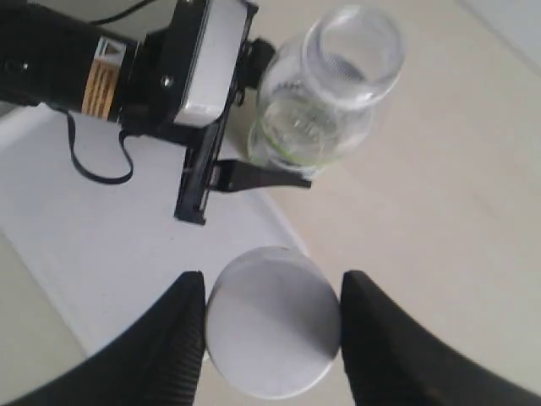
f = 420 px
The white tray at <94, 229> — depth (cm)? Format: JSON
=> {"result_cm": 35.3}
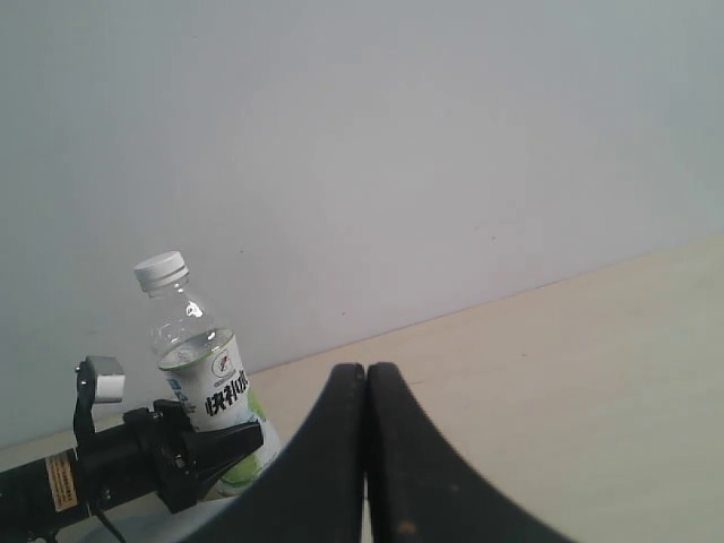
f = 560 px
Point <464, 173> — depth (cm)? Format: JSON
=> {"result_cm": 64.5}
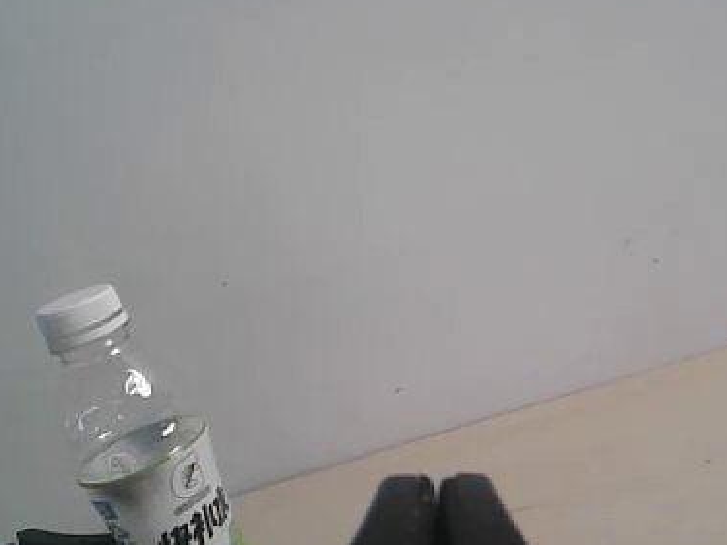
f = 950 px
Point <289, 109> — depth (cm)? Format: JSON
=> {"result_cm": 63.9}
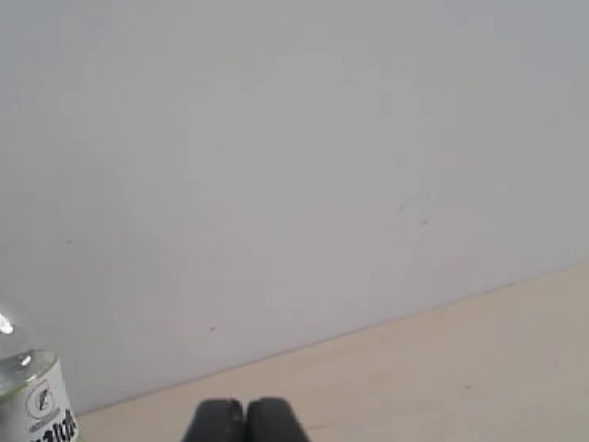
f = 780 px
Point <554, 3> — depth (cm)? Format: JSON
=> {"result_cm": 63.0}
